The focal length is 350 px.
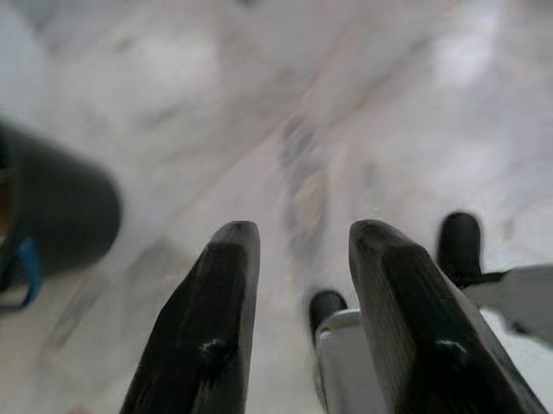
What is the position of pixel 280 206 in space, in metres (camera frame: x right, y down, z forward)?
(0.002, 0.002, 0.639)

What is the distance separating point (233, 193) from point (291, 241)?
0.138 meters

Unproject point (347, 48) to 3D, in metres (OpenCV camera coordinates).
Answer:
(0.132, -0.301, 0.670)

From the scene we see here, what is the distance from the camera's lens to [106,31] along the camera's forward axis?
81.9cm

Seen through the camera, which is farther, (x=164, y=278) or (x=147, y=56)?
(x=147, y=56)

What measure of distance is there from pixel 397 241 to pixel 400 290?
1.7cm

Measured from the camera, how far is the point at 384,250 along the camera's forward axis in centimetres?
7.4

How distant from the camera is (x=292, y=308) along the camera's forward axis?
616mm

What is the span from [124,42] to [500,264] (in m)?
0.902

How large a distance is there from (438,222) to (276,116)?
0.346m

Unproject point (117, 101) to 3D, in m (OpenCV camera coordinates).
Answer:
(-0.363, -0.234, 0.784)

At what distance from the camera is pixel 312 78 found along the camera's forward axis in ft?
2.178

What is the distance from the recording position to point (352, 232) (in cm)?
10.1

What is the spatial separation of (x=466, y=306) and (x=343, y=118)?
617 millimetres

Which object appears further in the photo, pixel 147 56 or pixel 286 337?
pixel 147 56

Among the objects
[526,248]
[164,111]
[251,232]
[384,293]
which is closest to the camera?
[384,293]

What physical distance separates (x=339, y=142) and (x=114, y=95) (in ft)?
1.713

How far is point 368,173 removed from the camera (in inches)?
24.80

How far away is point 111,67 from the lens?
806 mm

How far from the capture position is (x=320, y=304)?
59.5 cm

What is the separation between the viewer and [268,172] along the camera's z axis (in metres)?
0.647

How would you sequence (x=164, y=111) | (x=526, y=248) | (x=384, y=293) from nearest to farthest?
(x=384, y=293)
(x=526, y=248)
(x=164, y=111)
